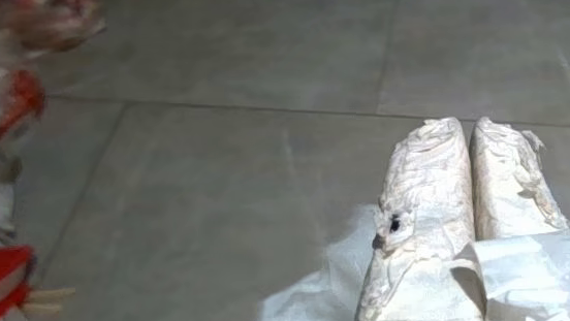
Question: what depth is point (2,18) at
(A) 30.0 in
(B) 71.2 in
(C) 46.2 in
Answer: C

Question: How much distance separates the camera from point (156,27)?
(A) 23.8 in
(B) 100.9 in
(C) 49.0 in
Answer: C

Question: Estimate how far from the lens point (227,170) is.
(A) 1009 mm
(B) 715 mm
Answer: A

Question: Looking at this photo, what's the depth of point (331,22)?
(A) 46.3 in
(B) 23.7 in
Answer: A

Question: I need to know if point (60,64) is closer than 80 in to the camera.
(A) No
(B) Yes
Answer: B

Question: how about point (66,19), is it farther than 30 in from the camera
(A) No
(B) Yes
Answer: B

